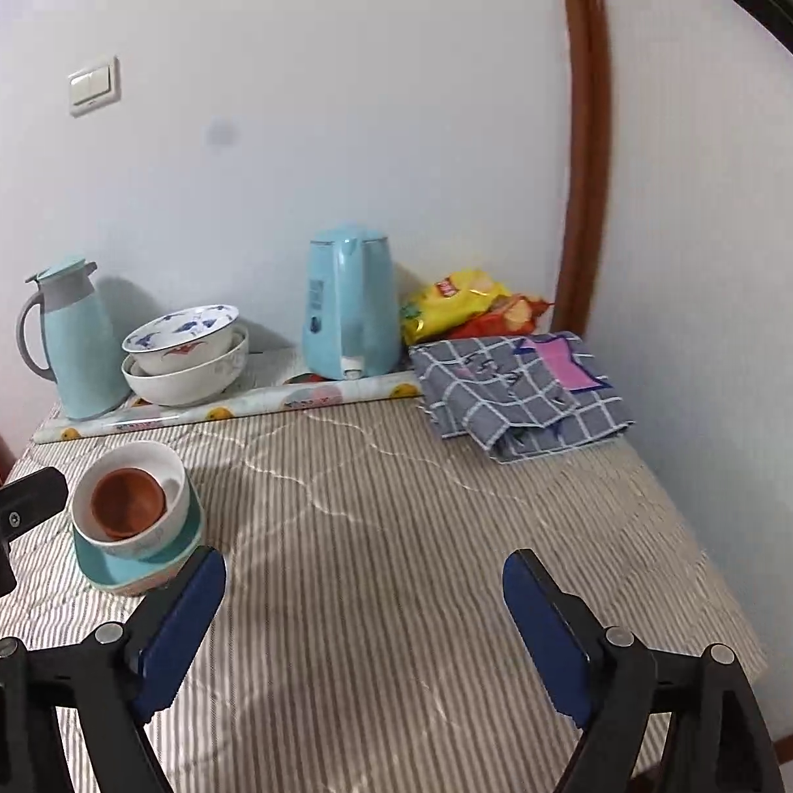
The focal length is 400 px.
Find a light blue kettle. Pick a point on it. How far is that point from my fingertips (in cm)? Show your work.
Where the fingertips would meet: at (368, 555), depth ≈ 12.9 cm
Light blue kettle: at (350, 306), depth ≈ 44.2 cm
Forward = object depth - fingertip depth = 44.2 - 12.9 = 31.3 cm
Right of the fingertips ≈ -1.8 cm
Down from the fingertips ≈ -19.5 cm
Total distance = sqrt(forward^2 + right^2 + down^2) = sqrt(31.3^2 + (-1.8)^2 + (-19.5)^2) = 36.9 cm
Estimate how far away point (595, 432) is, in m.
0.454
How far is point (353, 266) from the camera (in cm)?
42.8
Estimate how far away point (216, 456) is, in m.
0.460
